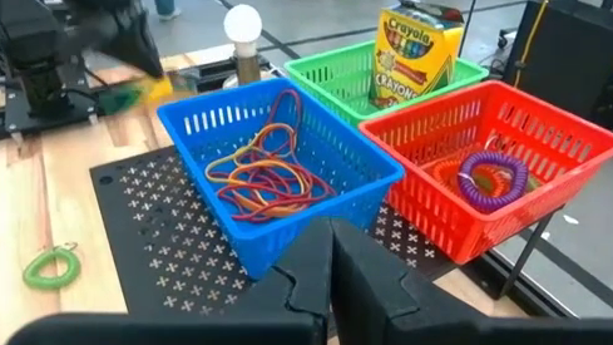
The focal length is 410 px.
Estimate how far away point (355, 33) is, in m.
3.355
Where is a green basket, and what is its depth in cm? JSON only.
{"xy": [331, 73], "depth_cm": 39.4}
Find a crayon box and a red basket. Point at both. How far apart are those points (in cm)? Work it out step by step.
Crayon box: pixel (420, 28), depth ≈ 33.6 cm
Red basket: pixel (490, 117), depth ≈ 35.0 cm
Difference across the image ≈ 9.7 cm
Depth difference = 35.0 - 33.6 = 1.4 cm
Distance = √(difference across the image² + depth difference²) = √(9.7² + 1.4²) = 9.8 cm
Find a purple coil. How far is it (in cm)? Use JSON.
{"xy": [484, 158], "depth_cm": 30.2}
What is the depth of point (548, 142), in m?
0.314
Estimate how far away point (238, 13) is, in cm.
62.2
